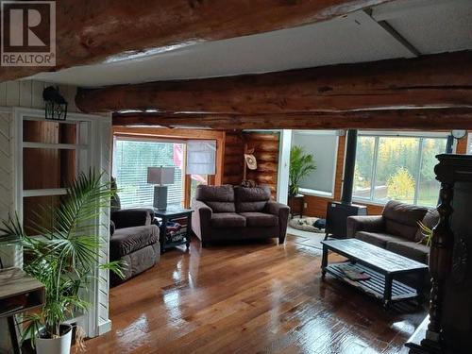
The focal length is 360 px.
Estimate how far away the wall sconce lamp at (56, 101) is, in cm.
265.6
